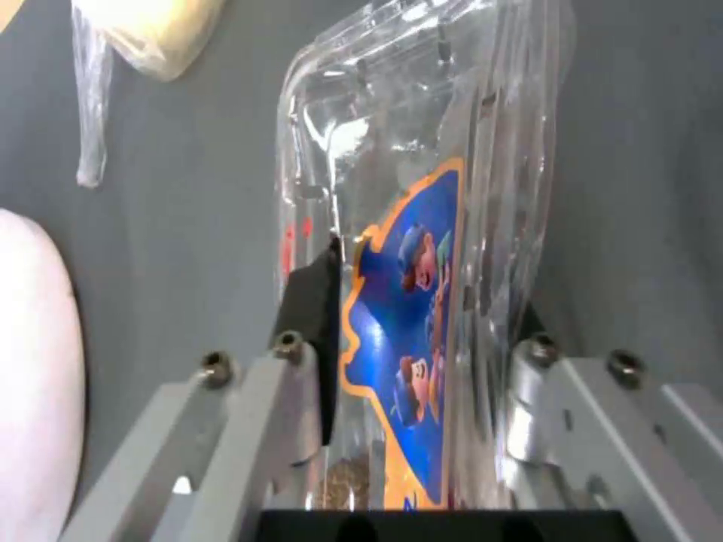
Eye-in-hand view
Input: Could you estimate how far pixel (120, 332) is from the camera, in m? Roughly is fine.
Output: Around 0.21 m.
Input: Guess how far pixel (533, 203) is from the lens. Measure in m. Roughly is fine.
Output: It's roughly 0.11 m from the lens.
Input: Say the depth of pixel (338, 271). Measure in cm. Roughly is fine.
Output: About 12 cm from the camera.
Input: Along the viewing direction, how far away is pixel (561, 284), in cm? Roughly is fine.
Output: About 12 cm from the camera.
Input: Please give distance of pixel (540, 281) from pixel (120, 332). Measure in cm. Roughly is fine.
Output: My estimate is 22 cm.
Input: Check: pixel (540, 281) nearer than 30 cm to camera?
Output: Yes.
